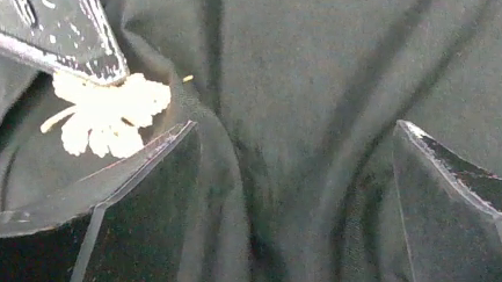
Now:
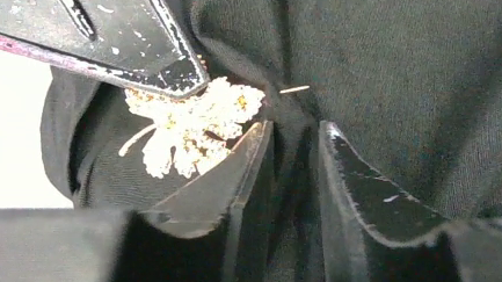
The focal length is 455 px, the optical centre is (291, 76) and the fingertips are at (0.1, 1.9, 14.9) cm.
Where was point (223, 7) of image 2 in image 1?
[155, 15]
